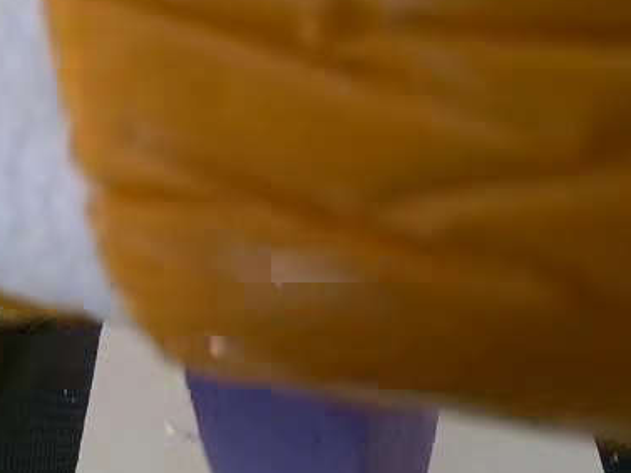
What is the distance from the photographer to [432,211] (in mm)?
47

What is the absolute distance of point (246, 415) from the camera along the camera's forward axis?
76mm

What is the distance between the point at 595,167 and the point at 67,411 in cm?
6.7

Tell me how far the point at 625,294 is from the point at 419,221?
0.59 inches

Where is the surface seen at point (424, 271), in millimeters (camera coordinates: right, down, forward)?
(8, 3, 49)

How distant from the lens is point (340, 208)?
0.048 m

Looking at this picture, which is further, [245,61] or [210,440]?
[210,440]

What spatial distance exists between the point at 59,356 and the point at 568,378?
0.190ft

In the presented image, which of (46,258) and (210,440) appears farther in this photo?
(210,440)

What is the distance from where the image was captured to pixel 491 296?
49mm

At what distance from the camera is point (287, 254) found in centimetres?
5.0

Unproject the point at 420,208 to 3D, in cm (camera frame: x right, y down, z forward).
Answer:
(0.7, -0.2, 4.7)

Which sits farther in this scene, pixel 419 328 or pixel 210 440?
pixel 210 440

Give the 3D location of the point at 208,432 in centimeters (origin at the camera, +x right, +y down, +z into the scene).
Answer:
(-1.3, 2.4, 7.8)

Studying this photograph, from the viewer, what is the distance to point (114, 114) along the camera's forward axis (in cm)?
4.7

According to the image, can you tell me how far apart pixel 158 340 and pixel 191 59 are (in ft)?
0.080

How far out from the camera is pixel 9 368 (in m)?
0.067

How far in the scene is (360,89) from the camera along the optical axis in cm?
4.5

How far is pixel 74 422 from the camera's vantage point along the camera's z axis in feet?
0.273

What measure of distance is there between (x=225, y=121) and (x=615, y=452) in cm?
6.8
